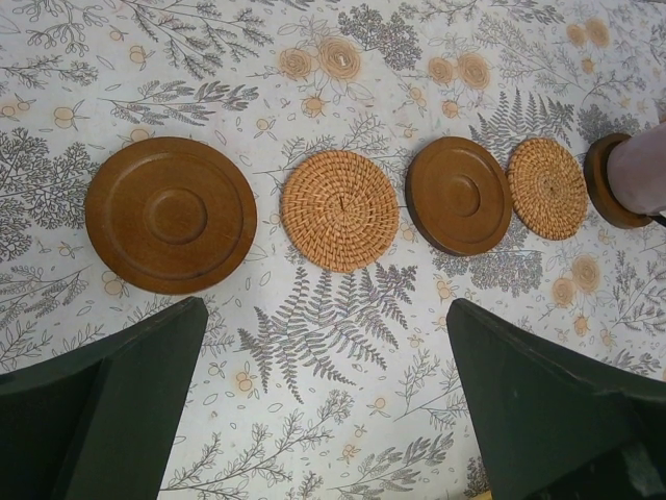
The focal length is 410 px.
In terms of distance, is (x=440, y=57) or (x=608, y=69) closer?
(x=440, y=57)

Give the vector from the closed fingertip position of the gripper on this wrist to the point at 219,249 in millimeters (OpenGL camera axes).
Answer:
(-77, 23, -131)

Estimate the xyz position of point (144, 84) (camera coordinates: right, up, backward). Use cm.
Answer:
(-13.7, 12.3, -28.8)

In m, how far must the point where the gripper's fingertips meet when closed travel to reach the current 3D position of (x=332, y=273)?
0.168

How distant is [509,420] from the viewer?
3.94 inches

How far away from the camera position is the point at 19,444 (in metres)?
0.062

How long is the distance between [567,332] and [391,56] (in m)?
0.314

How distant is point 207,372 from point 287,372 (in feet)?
0.183

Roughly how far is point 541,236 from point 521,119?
12.5 cm

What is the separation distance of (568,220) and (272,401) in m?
0.339

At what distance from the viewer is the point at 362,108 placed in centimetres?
35.0

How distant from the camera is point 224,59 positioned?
12.27 inches

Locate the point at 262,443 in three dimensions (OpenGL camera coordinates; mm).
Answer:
(-51, -130, -279)

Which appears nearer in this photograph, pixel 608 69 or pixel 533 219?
pixel 533 219

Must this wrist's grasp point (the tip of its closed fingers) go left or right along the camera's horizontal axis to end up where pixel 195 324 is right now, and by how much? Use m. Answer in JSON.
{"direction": "left", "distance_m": 0.045}

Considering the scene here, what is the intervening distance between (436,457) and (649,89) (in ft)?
1.714

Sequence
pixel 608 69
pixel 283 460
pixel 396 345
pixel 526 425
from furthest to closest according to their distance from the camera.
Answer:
1. pixel 608 69
2. pixel 396 345
3. pixel 283 460
4. pixel 526 425

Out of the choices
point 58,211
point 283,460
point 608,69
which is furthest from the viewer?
point 608,69

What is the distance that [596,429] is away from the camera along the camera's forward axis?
6.7cm

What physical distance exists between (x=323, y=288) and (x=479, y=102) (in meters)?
0.249

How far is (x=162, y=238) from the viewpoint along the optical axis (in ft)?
0.888

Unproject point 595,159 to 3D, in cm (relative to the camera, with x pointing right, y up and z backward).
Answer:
(28.0, 10.3, -43.1)

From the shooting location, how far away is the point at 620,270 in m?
0.436

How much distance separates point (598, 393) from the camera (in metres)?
0.067

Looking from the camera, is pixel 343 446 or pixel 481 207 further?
pixel 481 207

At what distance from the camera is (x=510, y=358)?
3.90 inches

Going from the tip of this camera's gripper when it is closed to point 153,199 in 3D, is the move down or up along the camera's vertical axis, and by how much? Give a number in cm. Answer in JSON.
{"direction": "up", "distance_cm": 5.7}
